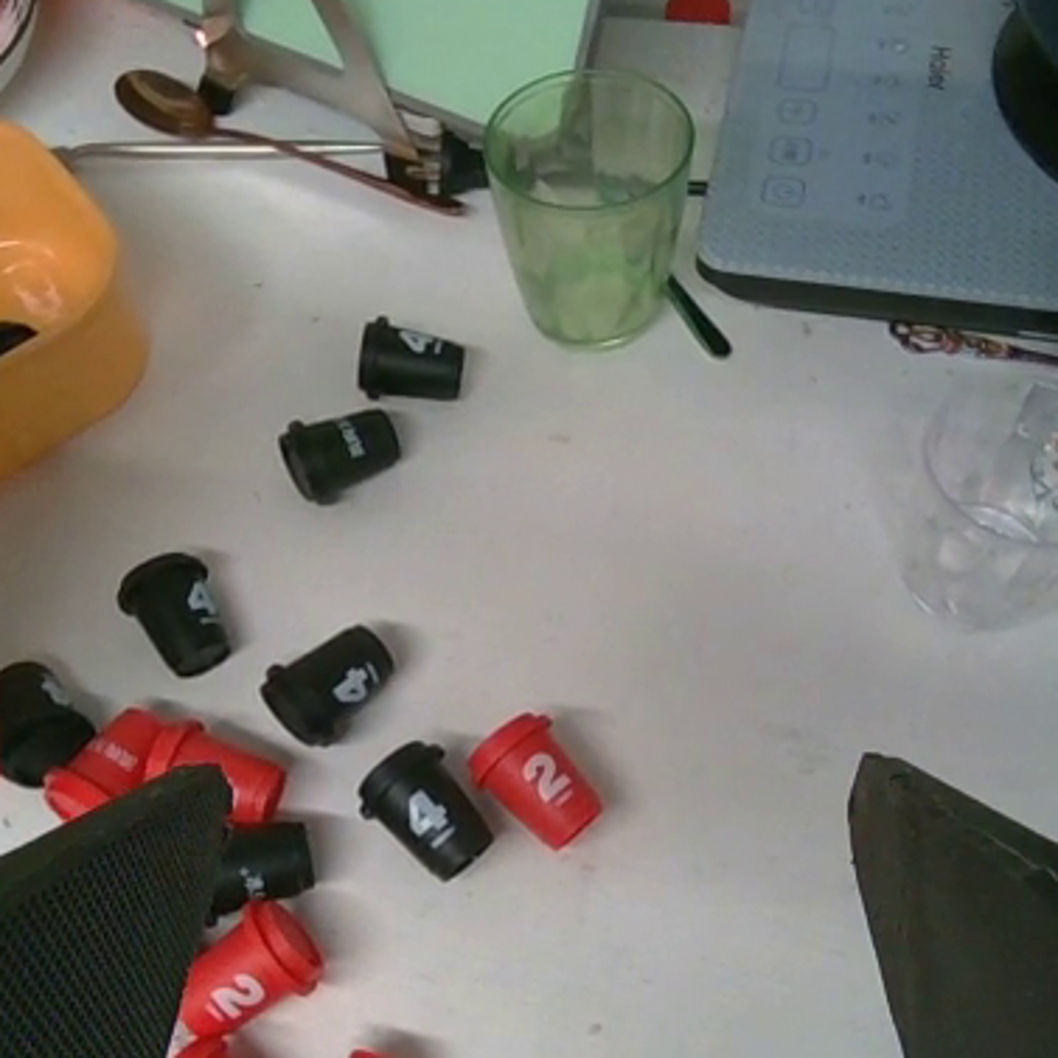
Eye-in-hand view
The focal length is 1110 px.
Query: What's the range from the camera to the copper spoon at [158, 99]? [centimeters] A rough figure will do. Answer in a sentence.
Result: The photo places the copper spoon at [158, 99] at a depth of 57 cm.
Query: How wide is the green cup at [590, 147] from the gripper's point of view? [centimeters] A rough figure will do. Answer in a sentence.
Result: The real width of the green cup at [590, 147] is roughly 7 cm.
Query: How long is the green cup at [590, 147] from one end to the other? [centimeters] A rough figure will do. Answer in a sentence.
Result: The longest side of the green cup at [590, 147] is approximately 11 cm.
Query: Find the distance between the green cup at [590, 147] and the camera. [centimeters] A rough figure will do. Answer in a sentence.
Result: The camera sees the green cup at [590, 147] at a depth of 47 cm.
